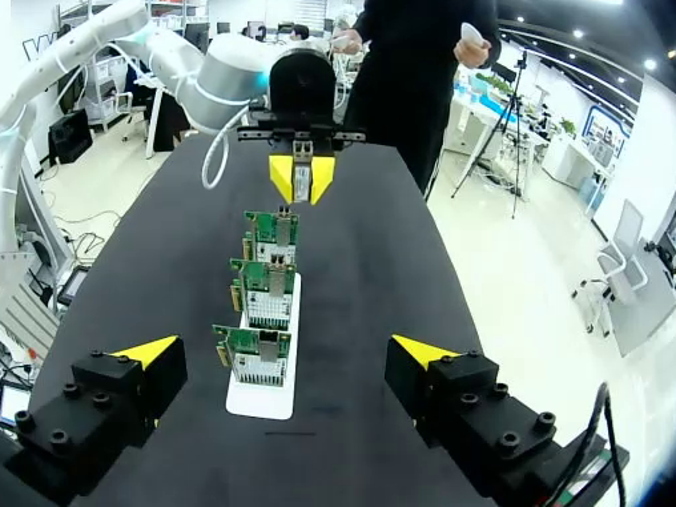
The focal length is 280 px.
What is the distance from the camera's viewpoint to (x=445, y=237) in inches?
73.94

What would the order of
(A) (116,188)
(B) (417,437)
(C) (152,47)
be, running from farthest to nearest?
(A) (116,188), (C) (152,47), (B) (417,437)

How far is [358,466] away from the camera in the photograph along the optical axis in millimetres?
256

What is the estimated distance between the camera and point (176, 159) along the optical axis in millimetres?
642

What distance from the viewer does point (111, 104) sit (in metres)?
2.308

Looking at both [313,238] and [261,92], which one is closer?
[261,92]

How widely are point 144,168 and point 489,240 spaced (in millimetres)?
2874

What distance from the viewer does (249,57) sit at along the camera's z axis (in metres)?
0.332

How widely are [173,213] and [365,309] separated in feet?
1.359

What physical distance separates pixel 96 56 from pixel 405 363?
411.1 cm

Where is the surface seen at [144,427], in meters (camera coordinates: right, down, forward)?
(-0.056, 0.055, 0.058)

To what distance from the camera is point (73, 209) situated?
1.456 meters

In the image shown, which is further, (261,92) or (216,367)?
(261,92)

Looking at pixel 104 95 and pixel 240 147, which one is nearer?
pixel 240 147

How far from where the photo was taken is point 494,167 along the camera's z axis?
9.662ft

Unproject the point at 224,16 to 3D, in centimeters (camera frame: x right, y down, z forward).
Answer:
(-189.4, -439.4, 348.4)

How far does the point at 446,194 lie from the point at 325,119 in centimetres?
226.1

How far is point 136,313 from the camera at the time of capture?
13.17 inches

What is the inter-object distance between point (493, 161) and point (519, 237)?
1461mm

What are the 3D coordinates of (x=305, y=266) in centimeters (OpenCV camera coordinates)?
(-5.3, 2.2, 45.6)

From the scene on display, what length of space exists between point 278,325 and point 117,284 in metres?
0.290

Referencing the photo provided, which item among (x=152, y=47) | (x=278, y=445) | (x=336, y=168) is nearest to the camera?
(x=278, y=445)

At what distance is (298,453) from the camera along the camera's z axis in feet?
0.851
